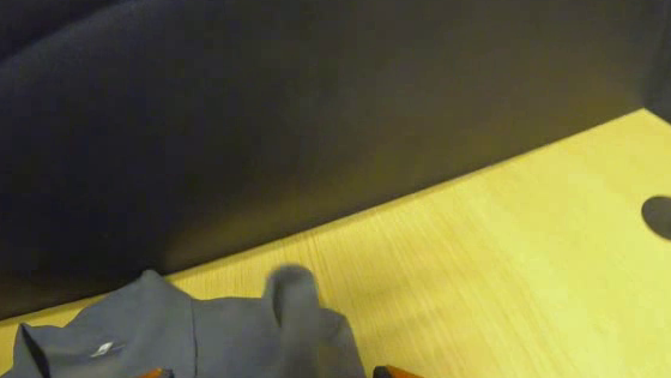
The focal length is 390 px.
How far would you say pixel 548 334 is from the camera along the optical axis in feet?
0.638

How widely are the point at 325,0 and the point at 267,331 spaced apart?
0.223 metres

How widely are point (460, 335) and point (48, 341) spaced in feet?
1.159

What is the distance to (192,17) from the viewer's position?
0.462 feet

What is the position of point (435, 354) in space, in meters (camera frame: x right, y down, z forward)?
(0.065, 0.110, 0.208)

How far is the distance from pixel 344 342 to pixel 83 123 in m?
0.207

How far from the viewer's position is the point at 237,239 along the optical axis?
28.6 centimetres

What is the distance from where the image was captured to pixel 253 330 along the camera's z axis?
241mm

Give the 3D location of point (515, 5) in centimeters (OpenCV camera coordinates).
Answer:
(11.1, -12.1, 18.4)

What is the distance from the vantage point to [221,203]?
244mm

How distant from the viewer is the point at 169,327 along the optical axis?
257mm

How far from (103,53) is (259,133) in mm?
97

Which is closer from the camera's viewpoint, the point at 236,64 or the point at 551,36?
the point at 236,64

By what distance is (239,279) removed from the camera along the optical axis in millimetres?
295

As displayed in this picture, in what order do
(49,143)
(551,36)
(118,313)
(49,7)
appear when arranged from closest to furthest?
(49,7), (49,143), (551,36), (118,313)

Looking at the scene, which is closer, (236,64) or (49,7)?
(49,7)

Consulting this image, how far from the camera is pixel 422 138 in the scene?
10.00 inches

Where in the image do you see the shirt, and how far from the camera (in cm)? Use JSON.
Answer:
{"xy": [225, 371], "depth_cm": 22.0}

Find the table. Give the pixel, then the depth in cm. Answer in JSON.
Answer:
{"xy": [573, 286], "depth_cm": 21.4}
